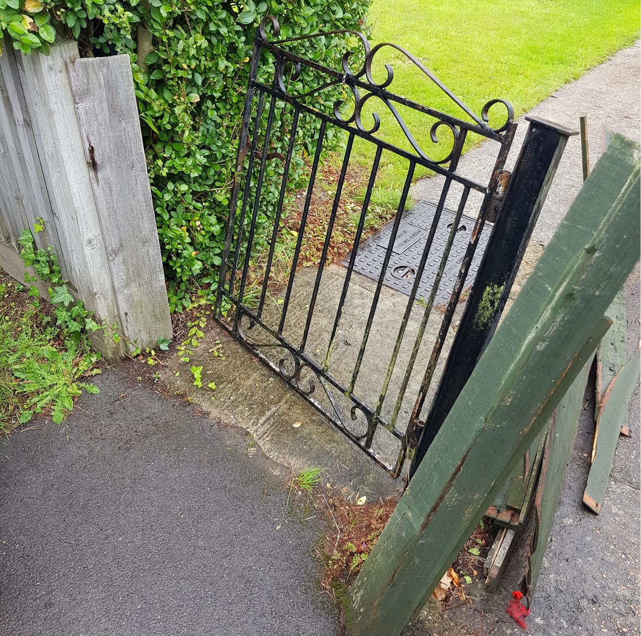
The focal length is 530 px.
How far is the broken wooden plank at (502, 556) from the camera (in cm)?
216.8
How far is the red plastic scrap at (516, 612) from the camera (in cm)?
213.9
